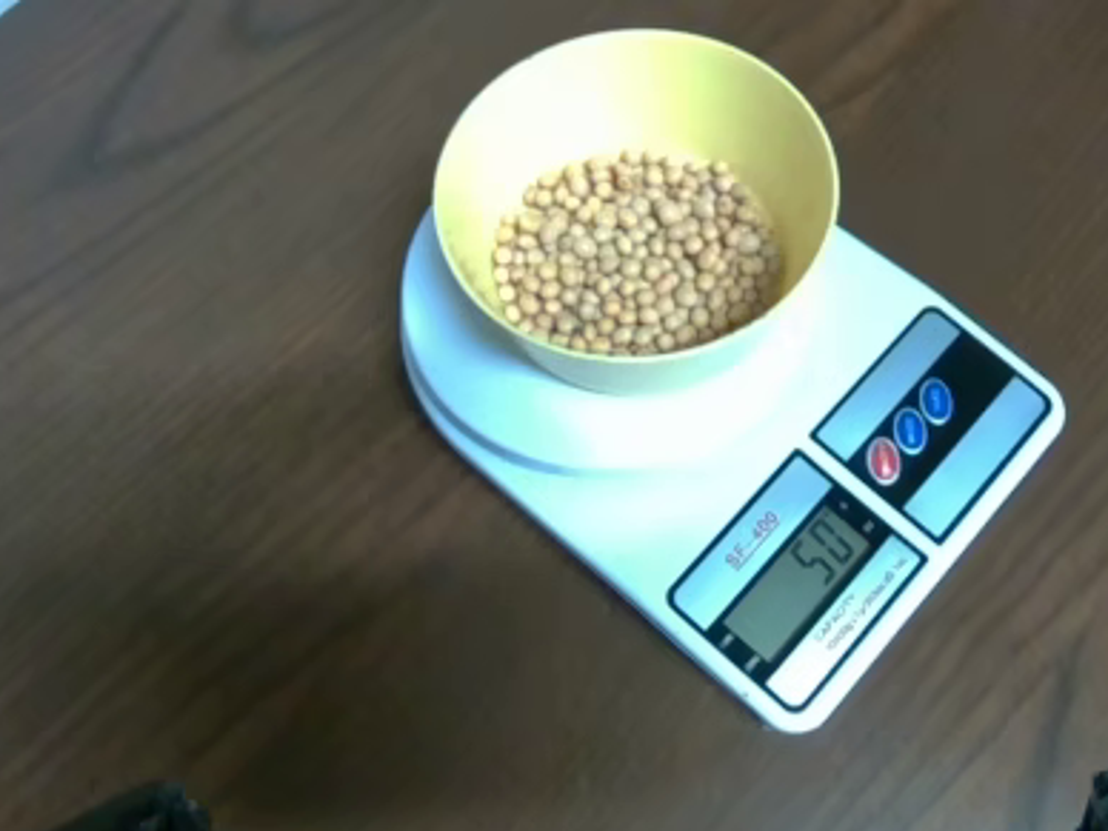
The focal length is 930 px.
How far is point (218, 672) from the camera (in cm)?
31.0
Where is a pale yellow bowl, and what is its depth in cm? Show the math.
Location: (621, 89)
Edges: (470, 291), (817, 118)
Apparent span = sqrt((817 - 470)**2 + (291 - 118)**2) = 388 px
Actual span ~ 11.7 cm
Distance from the camera = focal length * actual span / apparent span = 930 * 11.7 / 388 = 28.0 cm
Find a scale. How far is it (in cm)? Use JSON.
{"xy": [772, 498], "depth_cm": 30.0}
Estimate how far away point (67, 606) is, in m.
0.321
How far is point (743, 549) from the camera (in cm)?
29.5
